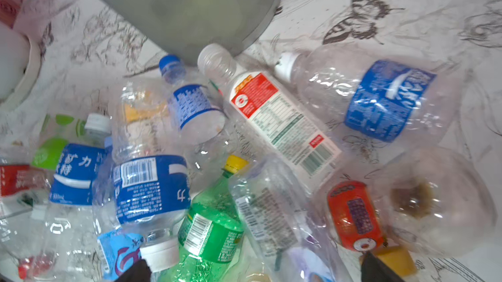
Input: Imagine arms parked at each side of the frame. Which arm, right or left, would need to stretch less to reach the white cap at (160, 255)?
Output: Left
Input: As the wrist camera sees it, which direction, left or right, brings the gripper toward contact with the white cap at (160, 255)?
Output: Left
